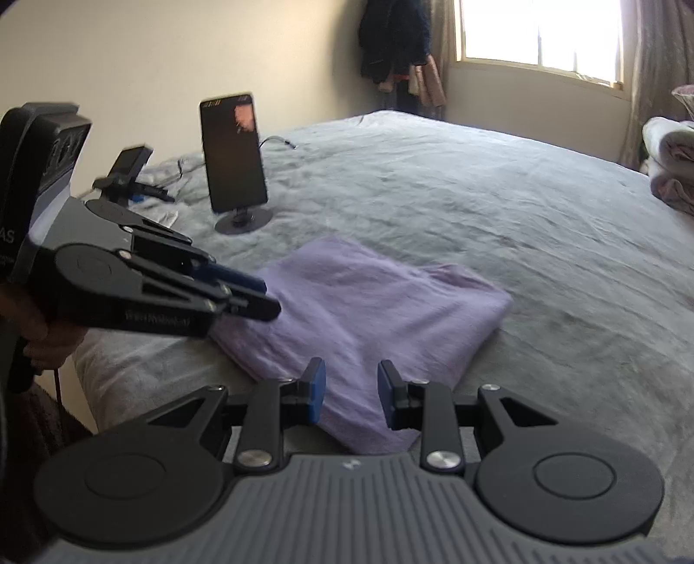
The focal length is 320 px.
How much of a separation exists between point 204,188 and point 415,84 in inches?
88.47

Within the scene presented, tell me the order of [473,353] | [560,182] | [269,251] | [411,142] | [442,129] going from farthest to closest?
[442,129] → [411,142] → [560,182] → [269,251] → [473,353]

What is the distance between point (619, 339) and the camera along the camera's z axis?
0.683 feet

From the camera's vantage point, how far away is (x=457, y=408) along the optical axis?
0.288ft

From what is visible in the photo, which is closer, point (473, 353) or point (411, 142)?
point (473, 353)

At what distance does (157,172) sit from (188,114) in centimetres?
88.9

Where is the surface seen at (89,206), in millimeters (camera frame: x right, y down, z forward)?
(-169, -52, 152)

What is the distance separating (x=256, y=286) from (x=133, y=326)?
10.2cm

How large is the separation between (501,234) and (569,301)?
144mm

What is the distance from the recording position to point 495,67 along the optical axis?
189.1 cm

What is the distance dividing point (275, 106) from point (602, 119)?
91.53 inches

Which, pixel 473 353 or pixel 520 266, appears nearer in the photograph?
pixel 473 353

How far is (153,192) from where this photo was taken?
1.749 ft

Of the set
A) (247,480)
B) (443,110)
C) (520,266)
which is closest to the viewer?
(247,480)

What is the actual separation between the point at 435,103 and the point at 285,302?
2.60 m

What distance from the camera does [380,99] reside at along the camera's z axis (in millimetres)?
2415

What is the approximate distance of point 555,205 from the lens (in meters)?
0.48

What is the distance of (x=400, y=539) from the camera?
36mm

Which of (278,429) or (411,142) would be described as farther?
(411,142)

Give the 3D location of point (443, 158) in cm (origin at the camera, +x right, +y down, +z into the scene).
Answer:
(23.4, -32.3, 73.8)

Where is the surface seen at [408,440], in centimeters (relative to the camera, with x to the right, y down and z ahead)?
(3.1, 8.1, 15.6)

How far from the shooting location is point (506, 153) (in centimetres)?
86.2

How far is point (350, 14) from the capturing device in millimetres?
1865
